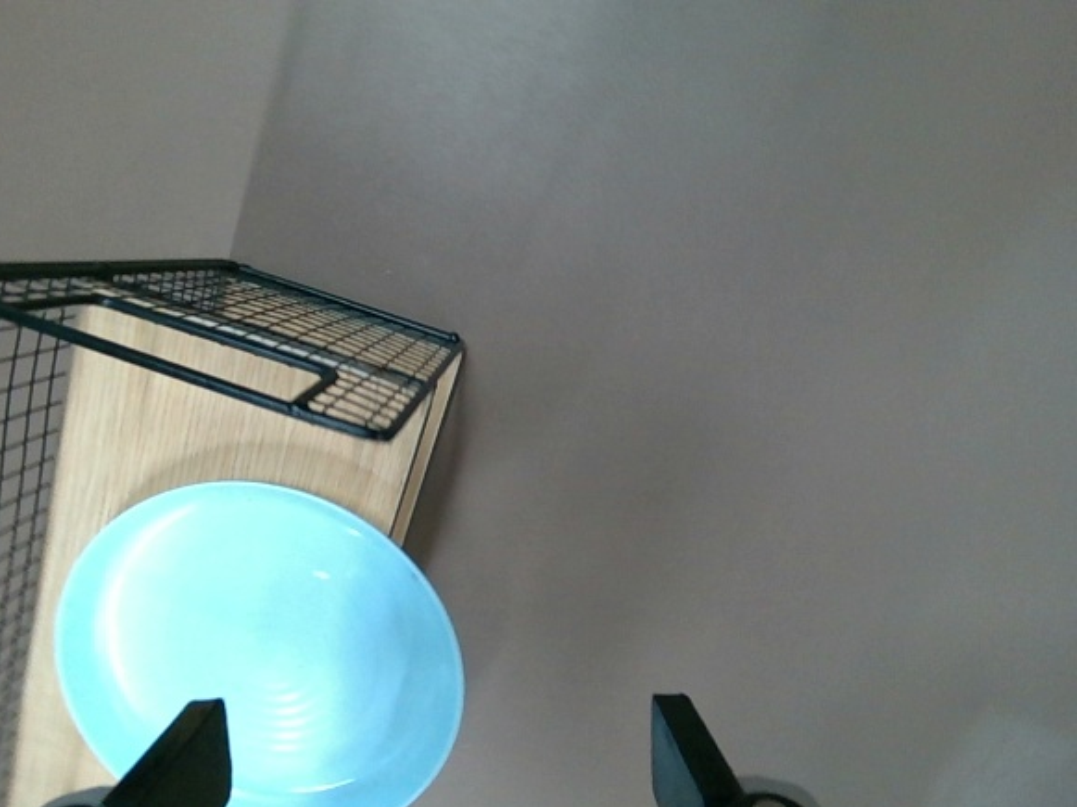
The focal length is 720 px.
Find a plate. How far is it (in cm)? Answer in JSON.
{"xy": [251, 594], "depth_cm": 32.1}
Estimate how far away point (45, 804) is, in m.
0.370
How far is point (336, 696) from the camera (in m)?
0.335
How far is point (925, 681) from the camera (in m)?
0.500
